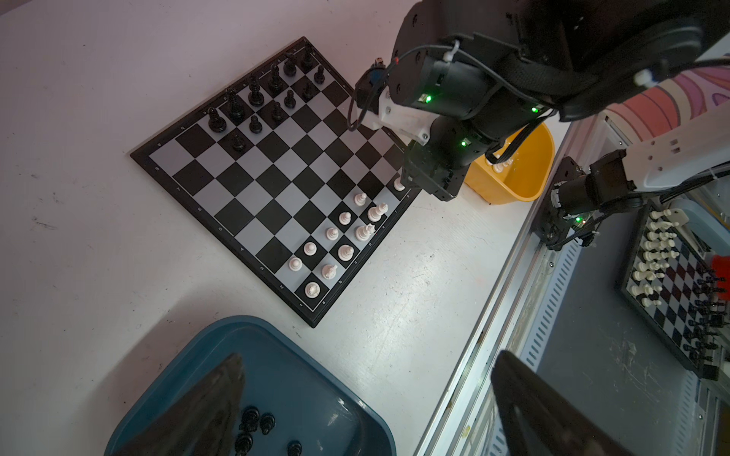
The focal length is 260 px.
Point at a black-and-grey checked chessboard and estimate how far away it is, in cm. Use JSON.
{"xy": [267, 195], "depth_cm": 32.8}
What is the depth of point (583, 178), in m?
0.44
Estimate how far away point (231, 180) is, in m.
0.32
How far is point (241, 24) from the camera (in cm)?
38.1
